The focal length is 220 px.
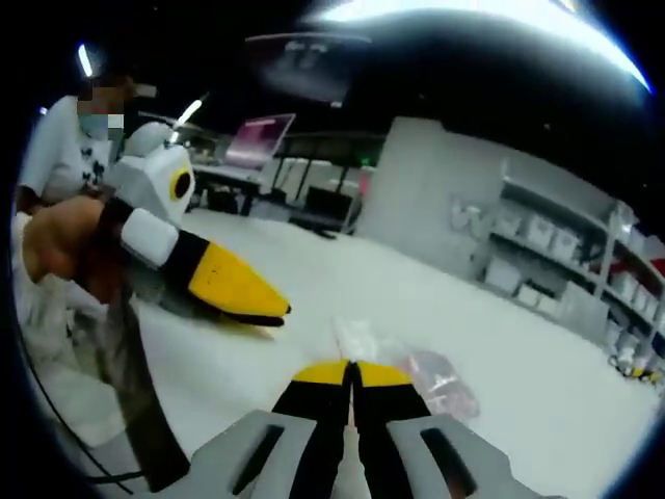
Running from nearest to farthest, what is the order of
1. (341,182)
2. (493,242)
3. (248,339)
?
(248,339) → (493,242) → (341,182)

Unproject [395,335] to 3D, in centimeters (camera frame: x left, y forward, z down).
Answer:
(-5.6, 24.0, 8.8)

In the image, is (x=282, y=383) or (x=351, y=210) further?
(x=351, y=210)

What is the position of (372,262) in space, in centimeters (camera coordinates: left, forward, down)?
(-7.9, 66.8, 1.0)

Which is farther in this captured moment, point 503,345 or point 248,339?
point 503,345

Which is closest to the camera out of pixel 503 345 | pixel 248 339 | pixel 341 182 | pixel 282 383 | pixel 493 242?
pixel 282 383

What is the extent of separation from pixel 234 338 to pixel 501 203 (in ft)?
9.665

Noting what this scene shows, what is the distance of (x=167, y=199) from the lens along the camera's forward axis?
123 millimetres

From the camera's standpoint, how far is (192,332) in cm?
12.5

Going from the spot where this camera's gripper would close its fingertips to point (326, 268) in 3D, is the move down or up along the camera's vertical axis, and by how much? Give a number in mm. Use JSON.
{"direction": "up", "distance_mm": 37}

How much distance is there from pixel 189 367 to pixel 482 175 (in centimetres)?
317.1

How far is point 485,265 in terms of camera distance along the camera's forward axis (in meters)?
2.341

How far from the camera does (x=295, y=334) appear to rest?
0.181 metres

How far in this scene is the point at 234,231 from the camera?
46.0 centimetres

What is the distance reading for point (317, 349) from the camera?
168mm

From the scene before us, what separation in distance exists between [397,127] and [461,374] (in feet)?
11.452

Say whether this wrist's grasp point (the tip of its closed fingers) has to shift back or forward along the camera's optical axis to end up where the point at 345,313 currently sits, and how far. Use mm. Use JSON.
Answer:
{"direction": "forward", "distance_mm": 131}

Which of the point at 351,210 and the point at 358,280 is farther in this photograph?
the point at 351,210

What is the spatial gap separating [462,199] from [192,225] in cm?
289.6

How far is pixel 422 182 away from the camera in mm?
2751

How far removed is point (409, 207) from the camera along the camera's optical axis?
2.846 meters

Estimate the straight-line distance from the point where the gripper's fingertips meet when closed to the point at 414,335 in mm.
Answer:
150

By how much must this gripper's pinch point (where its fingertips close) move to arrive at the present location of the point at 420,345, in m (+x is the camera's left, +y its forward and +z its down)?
(-0.073, 0.102, 0.044)

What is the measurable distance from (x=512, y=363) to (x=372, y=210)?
2.983m

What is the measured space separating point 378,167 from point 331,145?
1.691m

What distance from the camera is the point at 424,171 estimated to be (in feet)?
8.950

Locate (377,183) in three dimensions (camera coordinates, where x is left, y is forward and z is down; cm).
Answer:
(-44.9, 304.3, -109.4)
